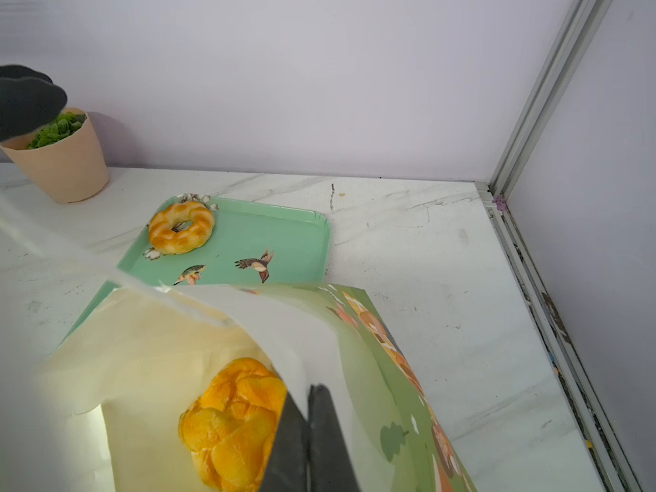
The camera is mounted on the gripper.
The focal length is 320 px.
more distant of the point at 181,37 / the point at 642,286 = The point at 181,37
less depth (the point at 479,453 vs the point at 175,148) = The point at 479,453
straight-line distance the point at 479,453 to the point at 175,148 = 67.1 centimetres
